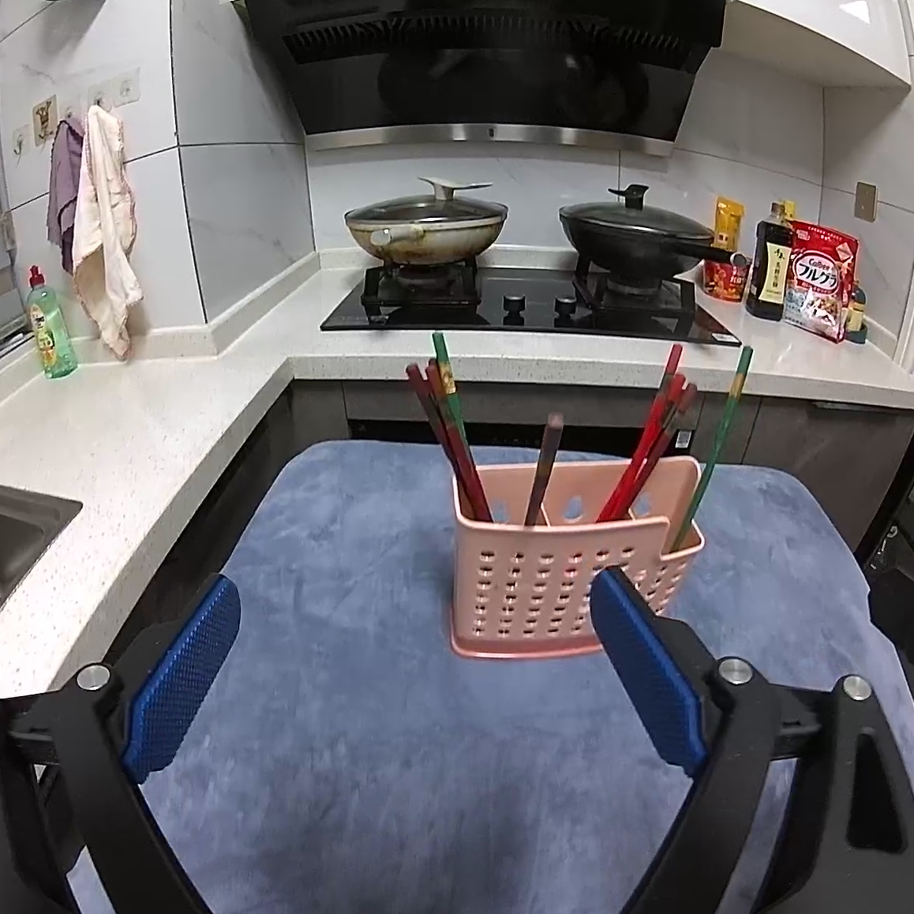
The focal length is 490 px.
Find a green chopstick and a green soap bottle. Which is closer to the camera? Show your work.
Green chopstick: at (438, 339), depth: about 29.7 cm
Green soap bottle: at (47, 325), depth: about 71.1 cm
Depths: 29.7 < 71.1
Closer: green chopstick
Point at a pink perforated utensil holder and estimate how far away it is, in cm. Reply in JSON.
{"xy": [521, 582], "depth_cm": 30.6}
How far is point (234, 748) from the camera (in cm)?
28.5
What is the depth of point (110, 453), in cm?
52.1
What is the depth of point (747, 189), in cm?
93.5
